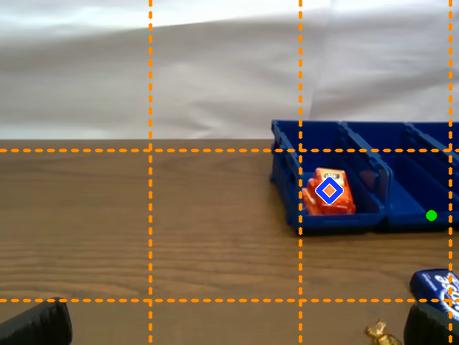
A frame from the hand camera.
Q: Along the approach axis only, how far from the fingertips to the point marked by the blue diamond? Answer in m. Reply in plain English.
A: Around 0.293 m forward.
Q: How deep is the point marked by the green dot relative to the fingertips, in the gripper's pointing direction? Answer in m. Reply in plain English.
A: Approx. 0.280 m.
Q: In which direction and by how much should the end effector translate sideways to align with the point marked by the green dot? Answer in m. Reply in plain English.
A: About 0.208 m to the right, I think.
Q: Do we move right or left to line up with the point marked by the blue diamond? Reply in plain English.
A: The answer is right.
